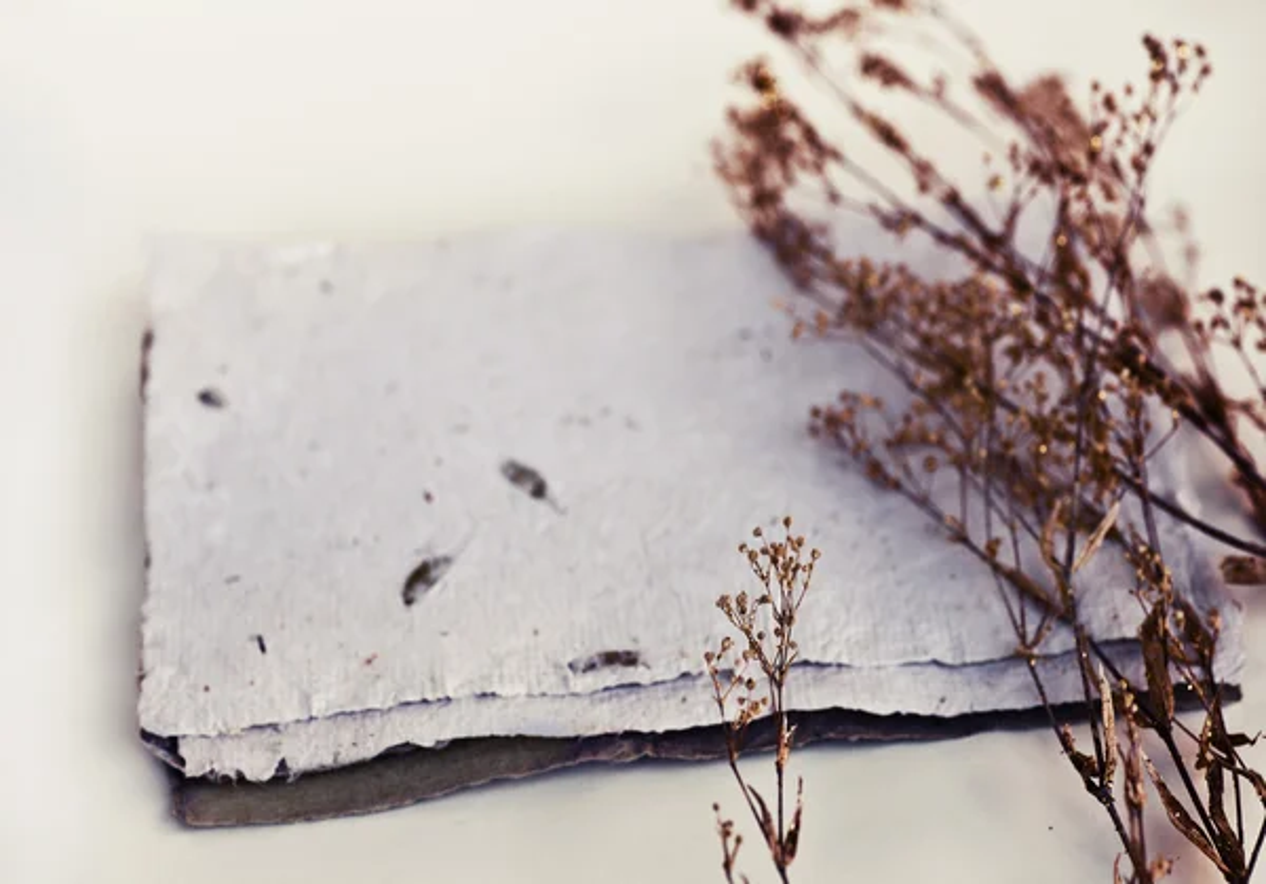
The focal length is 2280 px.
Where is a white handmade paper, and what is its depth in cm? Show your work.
Location: (555, 579)
Opposite edges: (150, 469), (1205, 570)
Size in the image = sqrt((1205 - 150)^2 + (570 - 469)^2) = 1060 px
Actual size ≈ 14.5 cm
Distance from the camera = focal length * actual size / size in the image = 2280 * 14.5 / 1060 = 31.2 cm
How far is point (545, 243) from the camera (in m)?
0.34
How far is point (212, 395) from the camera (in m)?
0.32
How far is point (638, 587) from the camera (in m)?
0.30
